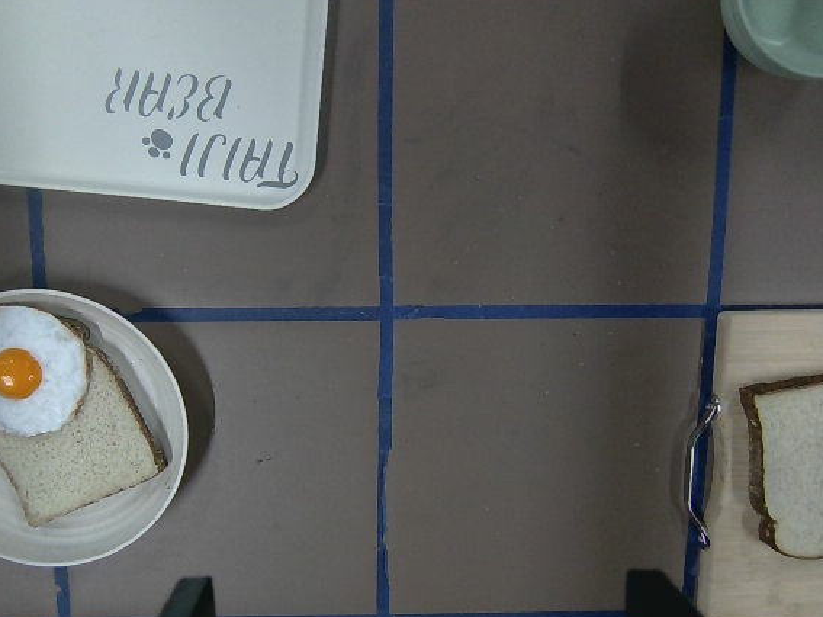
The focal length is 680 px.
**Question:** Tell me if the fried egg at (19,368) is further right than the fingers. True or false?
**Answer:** False

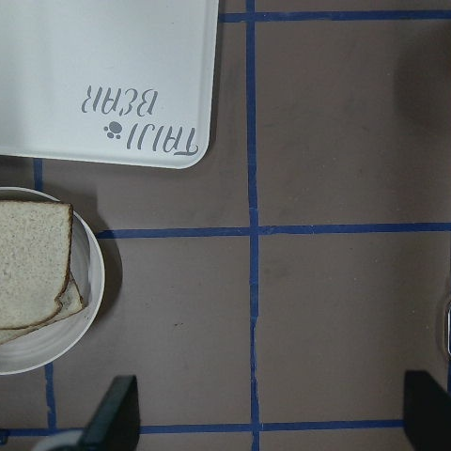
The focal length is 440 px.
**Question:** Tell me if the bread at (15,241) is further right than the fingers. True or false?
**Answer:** False

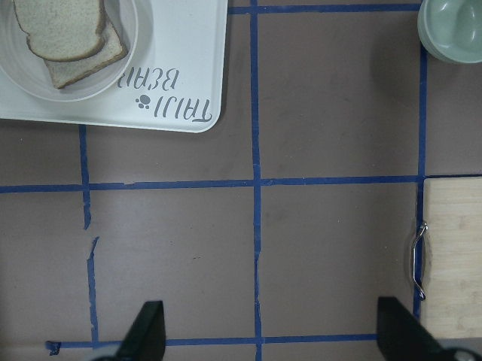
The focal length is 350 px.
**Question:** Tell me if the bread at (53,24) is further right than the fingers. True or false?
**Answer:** False

